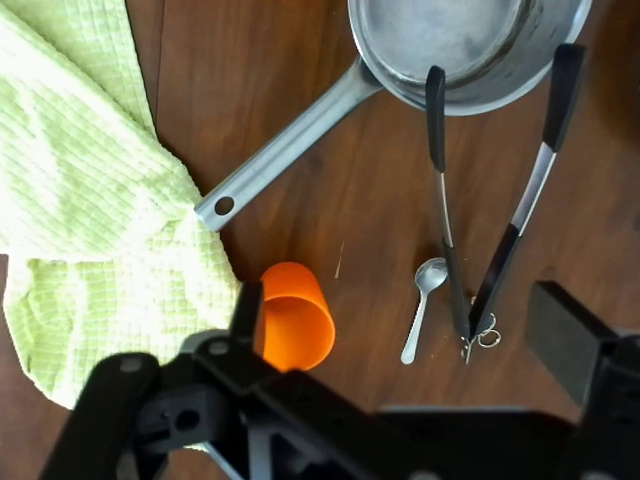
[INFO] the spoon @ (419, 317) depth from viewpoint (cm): 49
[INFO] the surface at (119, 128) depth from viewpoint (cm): 39
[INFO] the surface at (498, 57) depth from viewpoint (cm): 39
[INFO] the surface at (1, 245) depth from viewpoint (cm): 42
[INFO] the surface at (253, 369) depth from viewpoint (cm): 11
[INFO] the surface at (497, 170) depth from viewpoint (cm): 44
